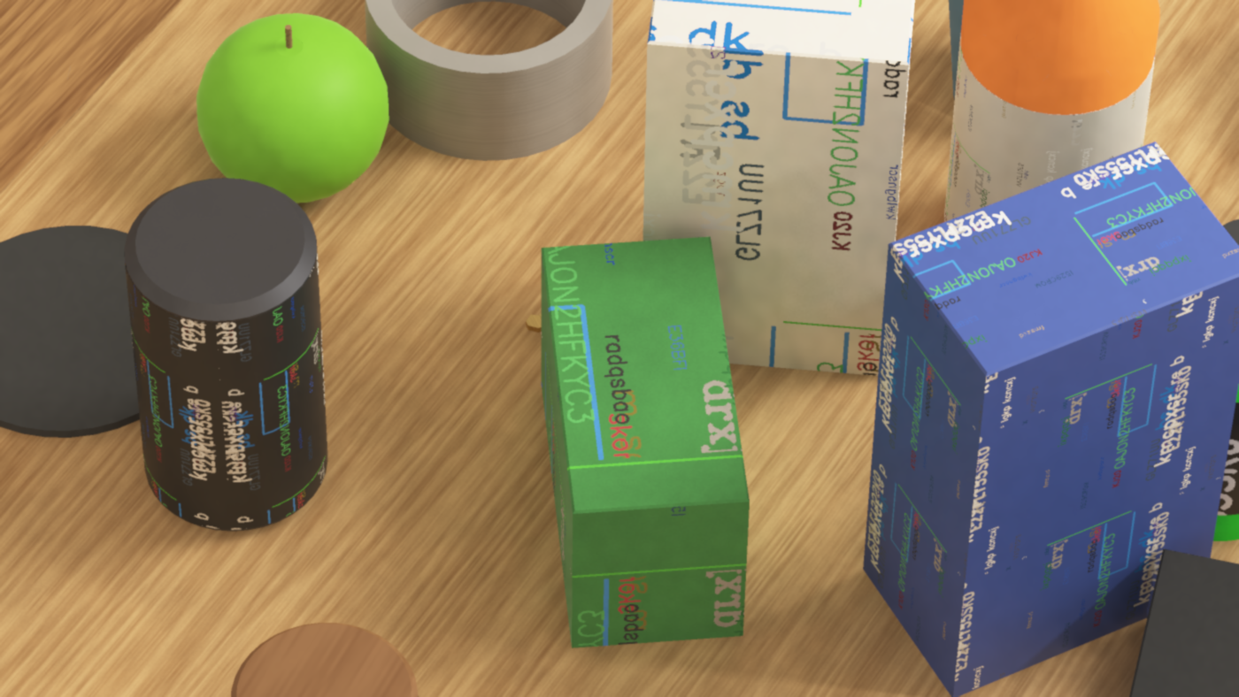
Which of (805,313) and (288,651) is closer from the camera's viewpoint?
(288,651)

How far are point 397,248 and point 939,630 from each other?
278 mm

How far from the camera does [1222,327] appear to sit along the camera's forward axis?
5.417 ft

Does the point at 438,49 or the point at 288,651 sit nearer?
the point at 288,651

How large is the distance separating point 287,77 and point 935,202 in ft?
0.825

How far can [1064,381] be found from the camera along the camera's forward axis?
162.8 cm

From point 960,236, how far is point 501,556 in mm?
232

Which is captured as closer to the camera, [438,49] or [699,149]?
[699,149]

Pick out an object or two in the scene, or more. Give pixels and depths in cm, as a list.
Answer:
- can (227, 353): 170.3 cm

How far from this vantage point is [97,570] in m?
1.769

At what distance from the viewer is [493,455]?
180.6cm

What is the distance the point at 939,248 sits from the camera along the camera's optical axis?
163.9 cm

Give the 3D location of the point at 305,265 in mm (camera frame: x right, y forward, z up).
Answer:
(-107, 1705, 28)

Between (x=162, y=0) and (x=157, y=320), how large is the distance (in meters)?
1.515

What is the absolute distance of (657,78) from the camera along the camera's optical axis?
172.5 centimetres

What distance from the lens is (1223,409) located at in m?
1.687

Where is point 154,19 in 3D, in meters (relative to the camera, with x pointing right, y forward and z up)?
(-0.297, 3.184, 0.210)

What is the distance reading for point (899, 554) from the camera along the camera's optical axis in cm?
173.4
